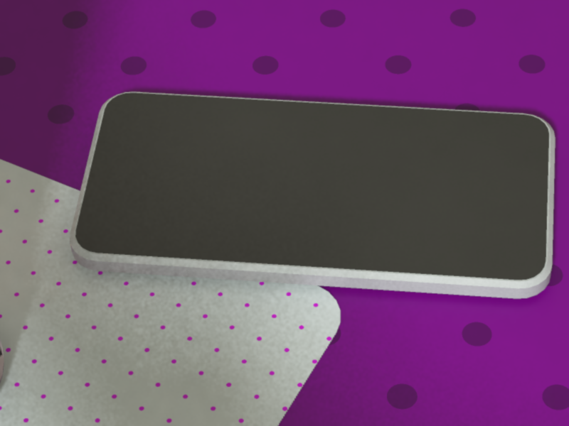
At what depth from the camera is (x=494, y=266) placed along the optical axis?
54.7 centimetres

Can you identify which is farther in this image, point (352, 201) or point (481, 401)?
point (352, 201)

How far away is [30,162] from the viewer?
0.59 m

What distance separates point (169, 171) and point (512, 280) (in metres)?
0.12

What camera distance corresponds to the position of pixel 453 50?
618mm

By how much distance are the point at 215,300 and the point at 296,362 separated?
34 mm

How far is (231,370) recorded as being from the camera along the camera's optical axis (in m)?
0.54

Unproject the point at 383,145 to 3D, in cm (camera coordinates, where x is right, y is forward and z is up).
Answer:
(3.1, 58.0, 2.1)

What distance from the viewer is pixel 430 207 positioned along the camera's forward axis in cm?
56.3

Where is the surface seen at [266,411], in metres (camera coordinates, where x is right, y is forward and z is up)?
(-0.005, 0.527, -0.058)

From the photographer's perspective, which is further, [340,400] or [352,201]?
[352,201]

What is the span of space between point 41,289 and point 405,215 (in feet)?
0.38

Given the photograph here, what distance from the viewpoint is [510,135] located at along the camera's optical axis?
0.58m

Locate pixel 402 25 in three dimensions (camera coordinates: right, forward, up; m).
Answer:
(0.041, 0.627, 0.065)

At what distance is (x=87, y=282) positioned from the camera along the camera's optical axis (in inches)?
22.03

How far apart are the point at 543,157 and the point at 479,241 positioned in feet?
0.13

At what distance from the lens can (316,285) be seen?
55.3cm

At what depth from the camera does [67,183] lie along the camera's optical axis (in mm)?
587

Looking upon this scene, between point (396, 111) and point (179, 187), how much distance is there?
0.248ft

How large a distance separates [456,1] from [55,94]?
0.14 meters

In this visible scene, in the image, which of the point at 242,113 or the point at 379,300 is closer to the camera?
the point at 379,300
